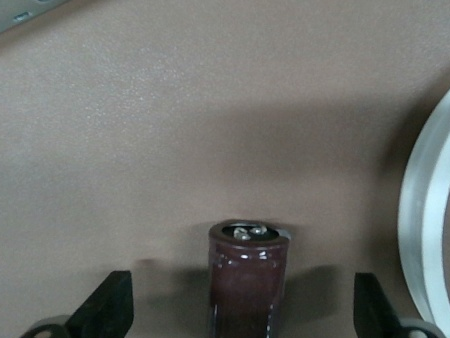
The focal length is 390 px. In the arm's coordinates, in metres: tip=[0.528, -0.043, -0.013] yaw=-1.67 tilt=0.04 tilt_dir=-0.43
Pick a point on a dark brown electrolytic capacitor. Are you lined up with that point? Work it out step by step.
Dark brown electrolytic capacitor: at (247, 249)
Spot straight below the gripper: (242, 294)
Error right in the image ≈ 0.004 m
Error up in the image ≈ 0.030 m
Image right, in the arm's axes = (cos(yaw), sin(yaw)) = (cos(-1.67), sin(-1.67)) = (-0.099, -0.995)
Image up, in the arm's axes = (-sin(yaw), cos(yaw)) = (0.995, -0.099)
Move = error right · image right + error up · image up = 0.004 · (-0.099, -0.995) + 0.030 · (0.995, -0.099) = (0.029, -0.007) m
Goal = tip + move = (0.528, -0.043) + (0.029, -0.007) = (0.557, -0.050) m
Length of the move = √(0.029² + (-0.007)²) = 0.030 m
Lined up (within 0.02 m)? 0.030 ≥ 0.02, so no
